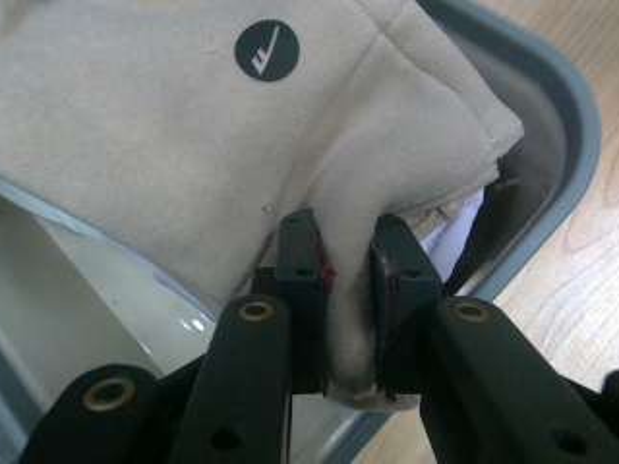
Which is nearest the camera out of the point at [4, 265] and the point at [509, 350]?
Between the point at [509, 350] and the point at [4, 265], the nearer to the camera turns out to be the point at [509, 350].
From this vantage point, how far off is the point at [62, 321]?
The depth of the point at [62, 321] is 18.3 cm.
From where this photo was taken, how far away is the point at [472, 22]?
The depth of the point at [472, 22] is 13.1 cm.
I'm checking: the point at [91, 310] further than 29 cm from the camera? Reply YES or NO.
NO
